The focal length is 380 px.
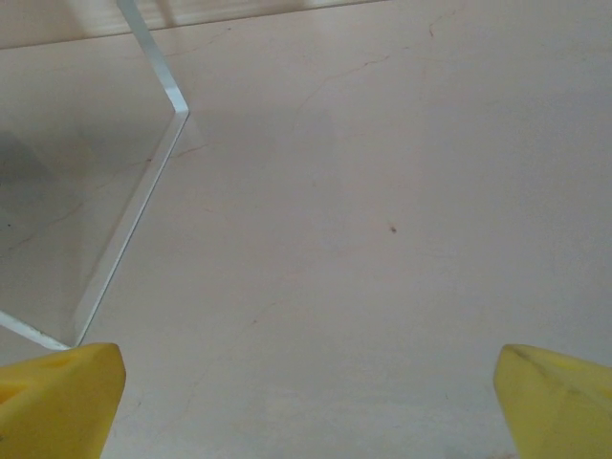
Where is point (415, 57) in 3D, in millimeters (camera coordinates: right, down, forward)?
(89, -137, 299)

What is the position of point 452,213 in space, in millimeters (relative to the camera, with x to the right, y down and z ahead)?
(79, -8, 200)

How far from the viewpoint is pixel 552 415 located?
74mm

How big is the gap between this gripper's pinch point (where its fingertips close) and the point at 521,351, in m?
0.049

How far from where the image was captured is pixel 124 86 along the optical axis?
1.192 ft

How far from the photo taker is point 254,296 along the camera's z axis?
191 millimetres

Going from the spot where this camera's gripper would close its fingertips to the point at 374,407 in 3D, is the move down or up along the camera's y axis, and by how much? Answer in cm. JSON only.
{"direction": "down", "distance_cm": 3.7}

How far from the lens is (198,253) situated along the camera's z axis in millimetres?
215

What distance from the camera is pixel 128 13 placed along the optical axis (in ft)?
0.814

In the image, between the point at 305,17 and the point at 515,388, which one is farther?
the point at 305,17

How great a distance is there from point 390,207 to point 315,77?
155 millimetres

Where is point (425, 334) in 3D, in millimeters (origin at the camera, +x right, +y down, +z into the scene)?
(53, 46, 163)

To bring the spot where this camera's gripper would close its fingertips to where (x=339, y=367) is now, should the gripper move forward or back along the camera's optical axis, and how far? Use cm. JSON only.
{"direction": "forward", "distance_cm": 6.7}

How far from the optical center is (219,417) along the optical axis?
15.7 cm

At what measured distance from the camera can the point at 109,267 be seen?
0.218 m

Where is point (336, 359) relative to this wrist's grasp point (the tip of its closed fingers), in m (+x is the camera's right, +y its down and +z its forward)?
(0.013, 0.023, 0.070)

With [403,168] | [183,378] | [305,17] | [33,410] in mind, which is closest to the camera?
[33,410]

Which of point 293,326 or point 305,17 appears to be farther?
point 305,17

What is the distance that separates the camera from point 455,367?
6.00 inches

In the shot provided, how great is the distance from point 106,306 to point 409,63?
274 mm

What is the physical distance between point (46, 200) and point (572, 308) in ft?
1.078

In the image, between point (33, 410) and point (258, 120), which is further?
point (258, 120)

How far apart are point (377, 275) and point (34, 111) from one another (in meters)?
0.377

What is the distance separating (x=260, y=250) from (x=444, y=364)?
10.8 centimetres

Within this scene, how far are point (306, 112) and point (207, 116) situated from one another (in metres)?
0.082

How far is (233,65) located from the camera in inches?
13.64

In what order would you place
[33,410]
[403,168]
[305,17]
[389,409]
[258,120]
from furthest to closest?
[305,17] > [258,120] > [403,168] > [389,409] > [33,410]
